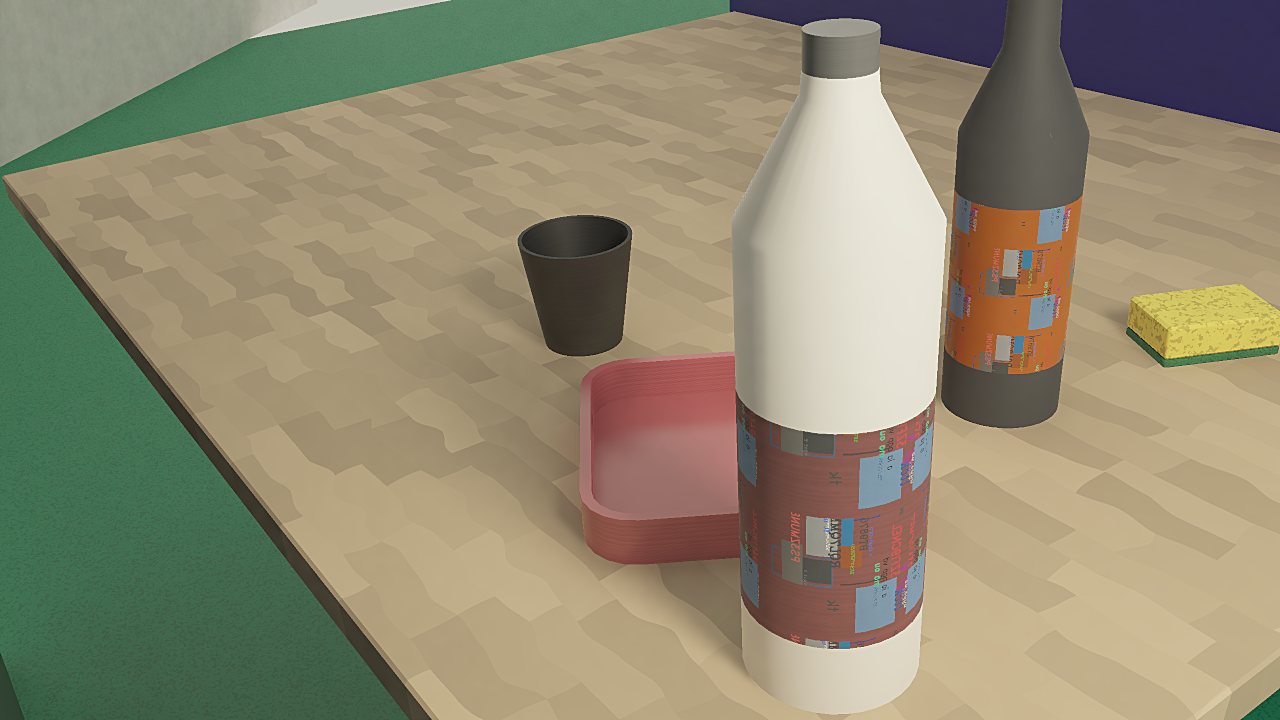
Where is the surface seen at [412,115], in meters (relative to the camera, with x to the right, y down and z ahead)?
(-0.281, -0.303, 1.506)

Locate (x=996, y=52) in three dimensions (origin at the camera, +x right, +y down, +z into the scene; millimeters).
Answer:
(446, -385, 1523)

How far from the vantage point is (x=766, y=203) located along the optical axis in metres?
0.482

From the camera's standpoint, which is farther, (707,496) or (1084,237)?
(1084,237)

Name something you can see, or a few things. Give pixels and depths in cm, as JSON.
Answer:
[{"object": "sponge", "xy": [1204, 325], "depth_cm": 83.3}, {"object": "bottle", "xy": [835, 387], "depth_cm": 49.2}]

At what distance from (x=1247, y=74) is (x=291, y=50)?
4.032 meters

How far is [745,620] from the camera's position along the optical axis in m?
0.590

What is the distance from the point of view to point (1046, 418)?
793 millimetres

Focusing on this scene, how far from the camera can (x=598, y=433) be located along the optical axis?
0.806 metres

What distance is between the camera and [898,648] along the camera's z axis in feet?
1.862

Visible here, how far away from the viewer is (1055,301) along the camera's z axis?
2.463ft

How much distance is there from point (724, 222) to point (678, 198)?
81mm

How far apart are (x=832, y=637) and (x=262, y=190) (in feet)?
3.068

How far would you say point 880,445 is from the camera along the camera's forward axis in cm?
50.7

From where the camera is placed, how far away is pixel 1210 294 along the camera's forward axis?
872 mm

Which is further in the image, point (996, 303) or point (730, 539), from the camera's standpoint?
point (996, 303)

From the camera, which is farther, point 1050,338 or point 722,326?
point 722,326

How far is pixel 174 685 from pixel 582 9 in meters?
3.941
